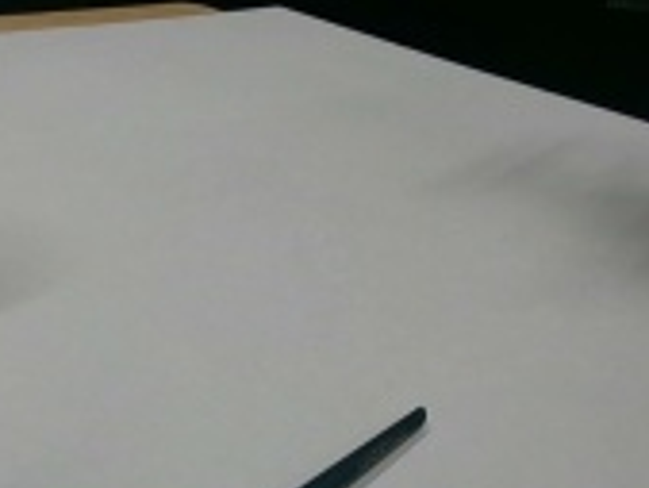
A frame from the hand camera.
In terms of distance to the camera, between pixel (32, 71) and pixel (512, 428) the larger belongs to pixel (32, 71).
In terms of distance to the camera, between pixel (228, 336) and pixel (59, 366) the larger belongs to pixel (228, 336).
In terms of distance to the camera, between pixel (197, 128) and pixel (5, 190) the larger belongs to pixel (197, 128).
